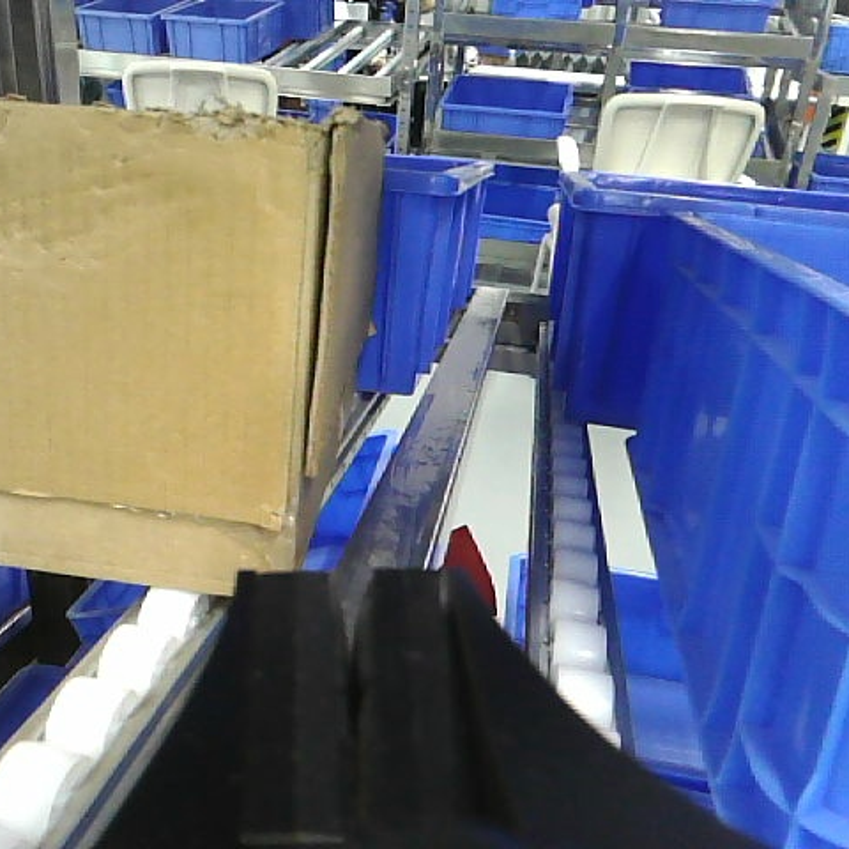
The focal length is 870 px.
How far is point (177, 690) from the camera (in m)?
0.344
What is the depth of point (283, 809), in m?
0.072
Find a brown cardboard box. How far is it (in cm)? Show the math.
Position in the image: (78, 326)
Edge pixels: (56, 570), (83, 109)
Span in the image = √((83 - 56)² + (570 - 109)²) = 462 px
Actual span ≈ 19.2 cm
Depth = focal length × actual span / span in the image = 870 × 19.2 / 462 = 36.2 cm
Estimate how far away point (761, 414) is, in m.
0.304
